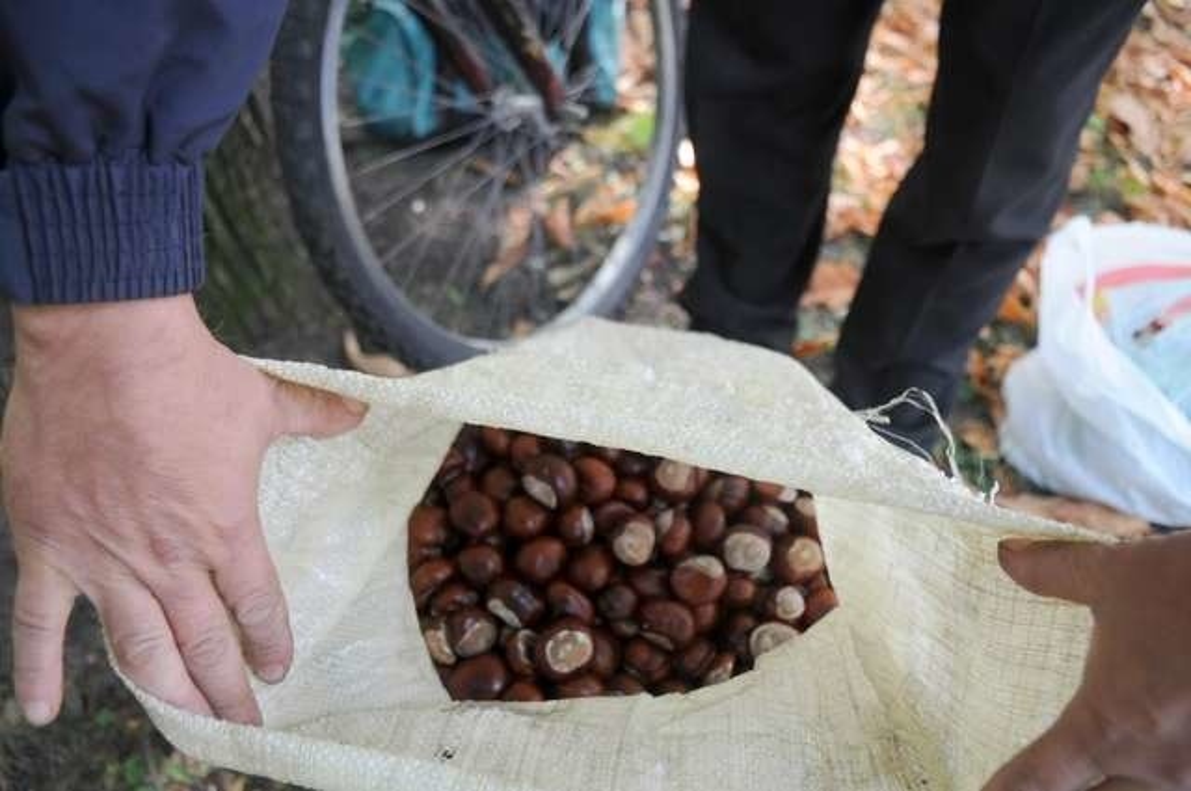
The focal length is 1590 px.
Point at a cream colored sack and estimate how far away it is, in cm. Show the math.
Pixel: (749, 732)
Edges: (138, 695), (1083, 613)
Size in the image = √((1083 - 138)² + (695 - 613)²) = 949 px
Real size ≈ 48.9 cm
Distance from the camera = focal length × real size / size in the image = 1590 × 48.9 / 949 = 81.9 cm
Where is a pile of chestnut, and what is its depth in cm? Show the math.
Pixel: (603, 568)
Edges: (410, 564), (827, 579)
Size in the image = √((827 - 410)² + (579 - 564)²) = 417 px
Real size ≈ 25.0 cm
Distance from the camera = focal length × real size / size in the image = 1590 × 25.0 / 417 = 95.3 cm
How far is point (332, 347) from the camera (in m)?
1.265
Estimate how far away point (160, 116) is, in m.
0.653
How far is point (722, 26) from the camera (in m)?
0.995
